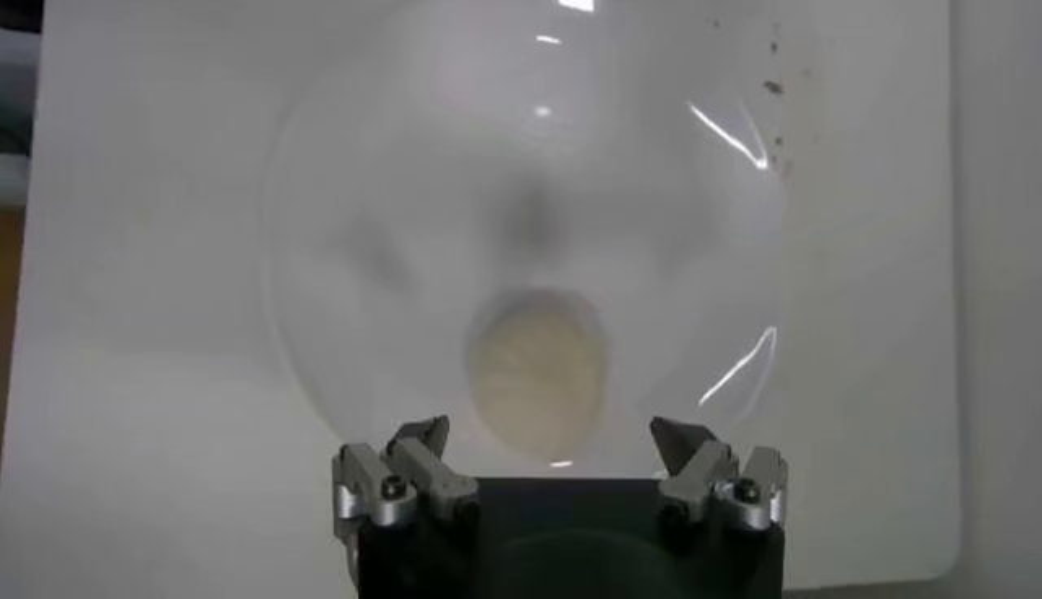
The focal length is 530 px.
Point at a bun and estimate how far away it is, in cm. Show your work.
Location: (538, 381)
Endpoints: (506, 443), (572, 294)
Span in pixels = sqrt((572 - 506)^2 + (443 - 294)^2) = 163 px
Real span ≈ 9.9 cm
Distance from the camera = focal length * real span / span in pixels = 530 * 9.9 / 163 = 32.2 cm
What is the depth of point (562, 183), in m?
0.334
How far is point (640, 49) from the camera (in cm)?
33.4
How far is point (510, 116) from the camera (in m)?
0.326
